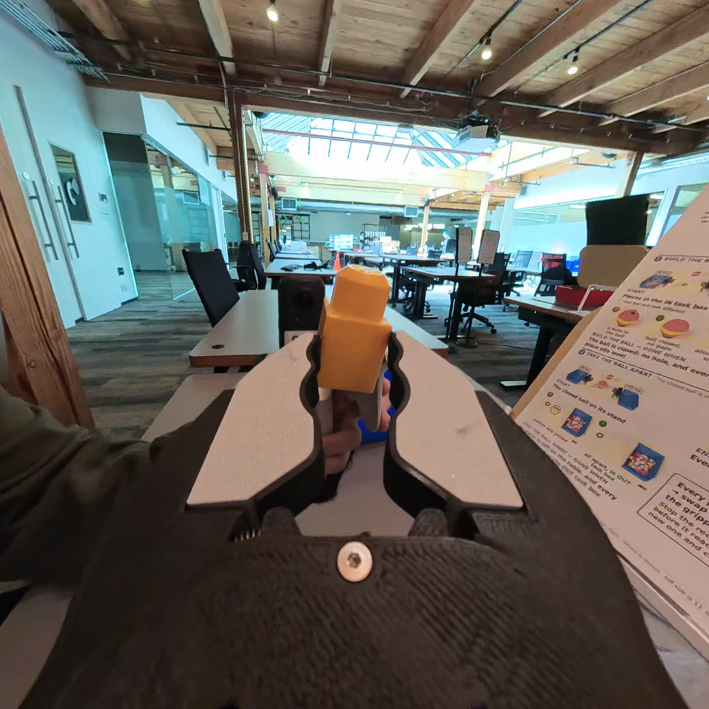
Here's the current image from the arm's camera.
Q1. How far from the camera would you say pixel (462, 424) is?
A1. About 0.08 metres.

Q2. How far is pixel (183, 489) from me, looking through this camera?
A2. About 0.06 metres.

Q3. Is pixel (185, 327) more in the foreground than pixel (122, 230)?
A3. Yep.

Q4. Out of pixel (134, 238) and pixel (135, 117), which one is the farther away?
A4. Pixel (134, 238).

